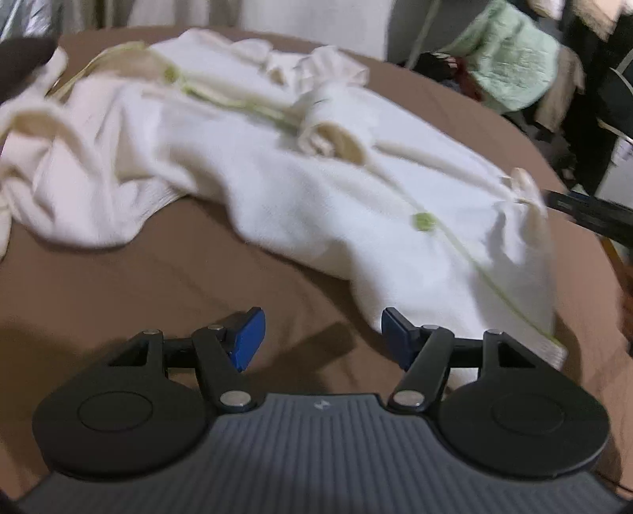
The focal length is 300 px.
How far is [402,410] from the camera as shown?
61 millimetres

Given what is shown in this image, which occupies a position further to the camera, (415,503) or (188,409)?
(188,409)

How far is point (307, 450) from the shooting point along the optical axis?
0.049 meters

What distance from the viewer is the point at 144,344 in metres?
0.084

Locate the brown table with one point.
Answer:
[167, 285]

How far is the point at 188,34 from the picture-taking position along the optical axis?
298mm

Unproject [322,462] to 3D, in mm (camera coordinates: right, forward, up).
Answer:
(0, 46, -39)

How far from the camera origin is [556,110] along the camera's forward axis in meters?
0.947

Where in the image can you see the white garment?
[317, 190]

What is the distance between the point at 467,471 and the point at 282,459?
0.036m

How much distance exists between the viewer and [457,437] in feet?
0.160

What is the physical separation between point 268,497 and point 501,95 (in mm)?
1438

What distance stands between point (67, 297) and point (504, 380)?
24.3cm

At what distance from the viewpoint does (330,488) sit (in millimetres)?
41

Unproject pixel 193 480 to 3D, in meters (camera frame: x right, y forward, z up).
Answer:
(-0.023, 0.039, -0.041)

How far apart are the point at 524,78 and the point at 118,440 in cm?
149.4

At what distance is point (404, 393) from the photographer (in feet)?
0.215

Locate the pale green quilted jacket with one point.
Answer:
(514, 51)

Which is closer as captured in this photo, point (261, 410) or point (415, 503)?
point (415, 503)
